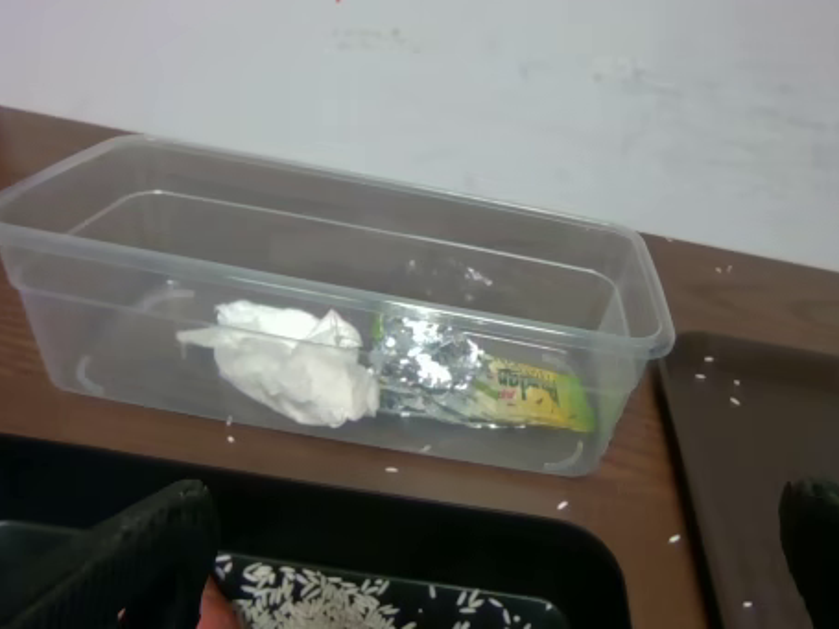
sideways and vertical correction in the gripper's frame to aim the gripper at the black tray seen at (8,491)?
197 millimeters left / 102 millimeters down
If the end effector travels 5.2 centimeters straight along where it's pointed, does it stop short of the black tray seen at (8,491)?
yep
